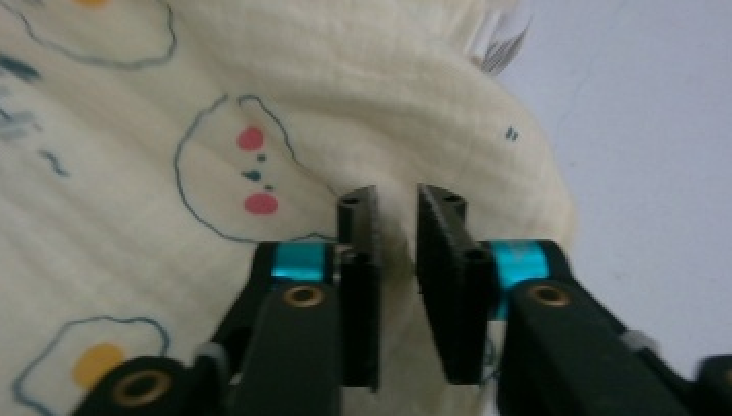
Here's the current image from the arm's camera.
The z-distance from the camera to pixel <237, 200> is 10 cm.
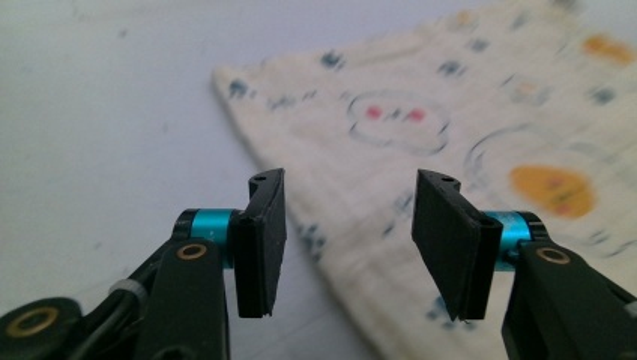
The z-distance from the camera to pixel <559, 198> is 16 cm.
